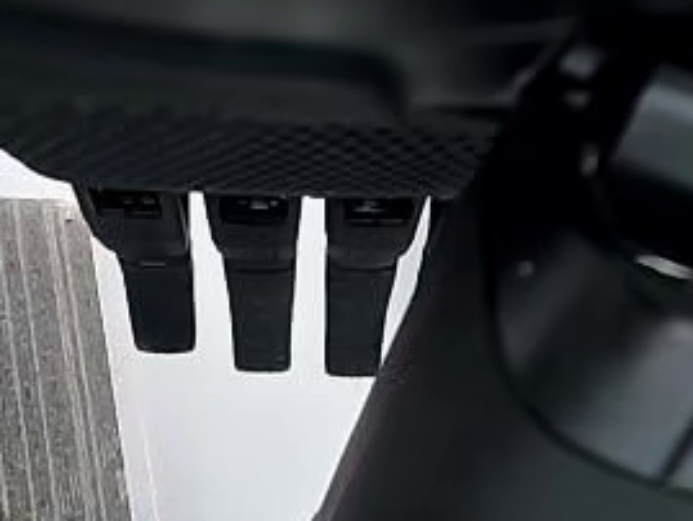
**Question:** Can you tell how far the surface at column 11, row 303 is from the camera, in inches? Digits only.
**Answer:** 24.6

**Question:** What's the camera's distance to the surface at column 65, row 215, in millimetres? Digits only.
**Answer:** 675

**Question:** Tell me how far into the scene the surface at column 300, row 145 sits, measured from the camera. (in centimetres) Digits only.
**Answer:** 8.0

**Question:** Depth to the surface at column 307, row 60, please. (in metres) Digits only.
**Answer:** 0.053

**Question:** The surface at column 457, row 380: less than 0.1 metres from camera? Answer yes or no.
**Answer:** Yes.

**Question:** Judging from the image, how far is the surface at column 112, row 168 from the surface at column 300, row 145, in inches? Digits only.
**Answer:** 0.8

